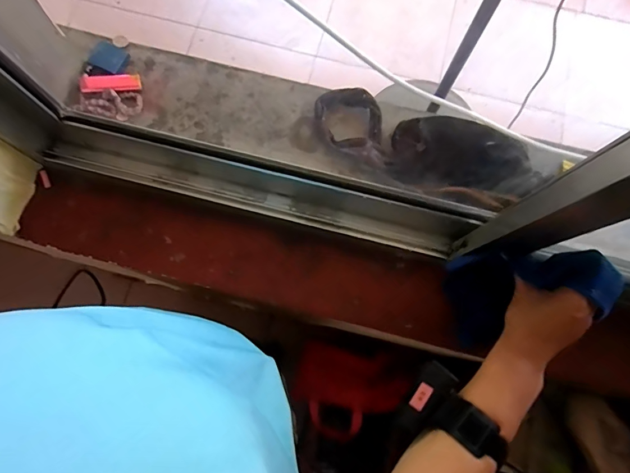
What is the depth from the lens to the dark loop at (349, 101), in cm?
57.5
